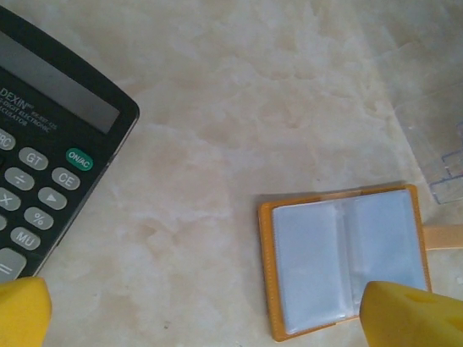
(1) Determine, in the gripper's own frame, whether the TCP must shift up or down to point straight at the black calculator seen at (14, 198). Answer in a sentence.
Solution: For pointing at the black calculator seen at (14, 198), the required vertical shift in the gripper's frame is down.
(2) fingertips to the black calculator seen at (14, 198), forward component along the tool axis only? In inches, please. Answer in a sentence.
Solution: Projected onto the approach axis, the distance from the fingertips to the black calculator seen at (14, 198) comes to 3.8 in.
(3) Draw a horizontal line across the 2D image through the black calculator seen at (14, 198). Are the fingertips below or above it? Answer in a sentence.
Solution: The fingertips appear below the black calculator seen at (14, 198) in the 2D image.
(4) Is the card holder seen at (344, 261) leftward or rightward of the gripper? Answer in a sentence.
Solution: Horizontally, the card holder seen at (344, 261) is offset from the gripper to the right.
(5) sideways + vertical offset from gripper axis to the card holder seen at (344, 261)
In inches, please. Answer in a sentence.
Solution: To center the card holder seen at (344, 261) on the tool axis, the gripper moves 4.4 in right and 4.3 in down.
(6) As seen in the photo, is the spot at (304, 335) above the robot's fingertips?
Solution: No.
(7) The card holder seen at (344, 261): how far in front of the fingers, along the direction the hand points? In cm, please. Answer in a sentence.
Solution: Projected onto the approach axis, the distance from the fingertips to the card holder seen at (344, 261) comes to 14.2 cm.
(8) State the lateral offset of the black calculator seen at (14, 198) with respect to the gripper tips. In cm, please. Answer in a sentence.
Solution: The off-center distance of the black calculator seen at (14, 198) from the gripper centerline is 11.1 cm left.
